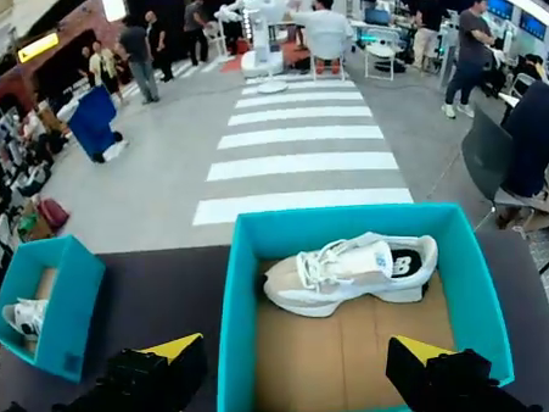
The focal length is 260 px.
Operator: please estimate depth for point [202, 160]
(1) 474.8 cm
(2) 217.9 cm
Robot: (2) 217.9 cm
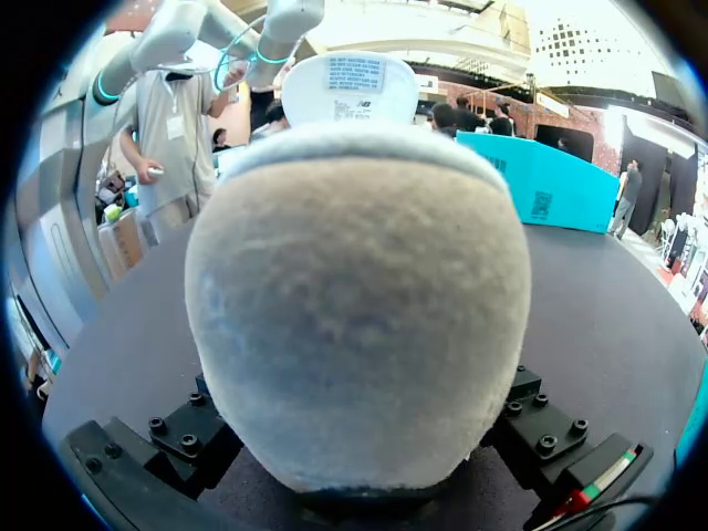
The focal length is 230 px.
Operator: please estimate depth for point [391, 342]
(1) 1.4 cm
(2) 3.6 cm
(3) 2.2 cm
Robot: (2) 3.6 cm
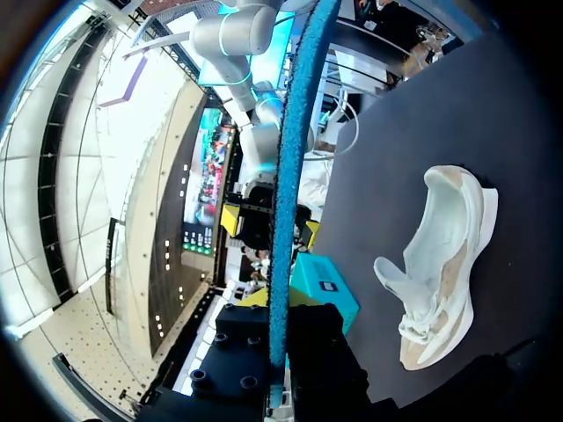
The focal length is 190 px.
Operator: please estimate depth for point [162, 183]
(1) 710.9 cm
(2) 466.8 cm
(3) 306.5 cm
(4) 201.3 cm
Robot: (2) 466.8 cm
